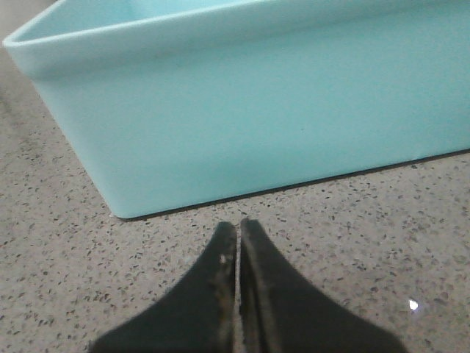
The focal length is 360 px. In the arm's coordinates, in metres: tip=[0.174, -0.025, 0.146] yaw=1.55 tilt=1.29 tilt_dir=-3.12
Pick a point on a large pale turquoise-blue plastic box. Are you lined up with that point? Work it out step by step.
Large pale turquoise-blue plastic box: pixel (242, 110)
Where the gripper would land if it went straight down: (242, 331)
Gap right in the picture: about 0.005 m
Gap up in the picture: about 0.070 m
Picture right, in the arm's axes = (cos(yaw), sin(yaw)) = (cos(1.55), sin(1.55)) = (0.021, 1.000)
Picture up, in the arm's axes = (-sin(yaw), cos(yaw)) = (-1.000, 0.021)
Move = gap right * picture right + gap up * picture up = 0.005 * (0.021, 1.000) + 0.070 * (-1.000, 0.021) = (-0.070, 0.006) m
Goal = tip + move = (0.174, -0.025) + (-0.070, 0.006) = (0.104, -0.019) m
Length of the move = sqrt((-0.070)^2 + 0.006^2) = 0.070 m
Lined up (within 0.02 m)? 0.070 >= 0.02, so no
